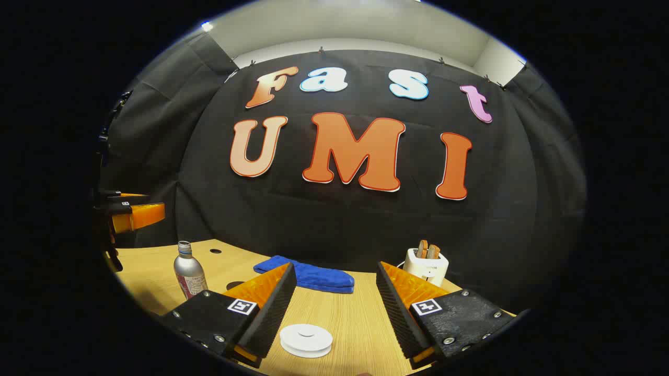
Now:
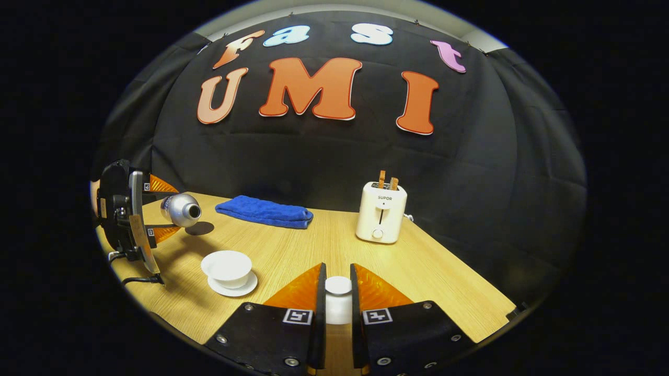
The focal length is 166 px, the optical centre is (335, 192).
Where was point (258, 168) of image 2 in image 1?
[298, 230]
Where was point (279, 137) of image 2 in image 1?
[323, 203]
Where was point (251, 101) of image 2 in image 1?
[291, 158]
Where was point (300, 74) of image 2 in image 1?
[346, 136]
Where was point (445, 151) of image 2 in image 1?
[475, 211]
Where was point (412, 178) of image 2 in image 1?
[445, 240]
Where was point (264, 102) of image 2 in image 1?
[308, 165]
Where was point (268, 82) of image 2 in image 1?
[311, 140]
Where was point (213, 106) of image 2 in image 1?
[249, 157]
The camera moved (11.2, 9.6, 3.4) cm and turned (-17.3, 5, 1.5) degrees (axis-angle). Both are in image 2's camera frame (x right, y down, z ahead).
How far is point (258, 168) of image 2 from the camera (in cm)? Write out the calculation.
Match in image 1: (298, 230)
Lens distortion: too large to triangulate
Estimated depth ≈ 63.5 cm
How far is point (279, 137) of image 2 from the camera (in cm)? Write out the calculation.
Match in image 1: (323, 203)
Lens distortion: too large to triangulate
Estimated depth ≈ 58.5 cm
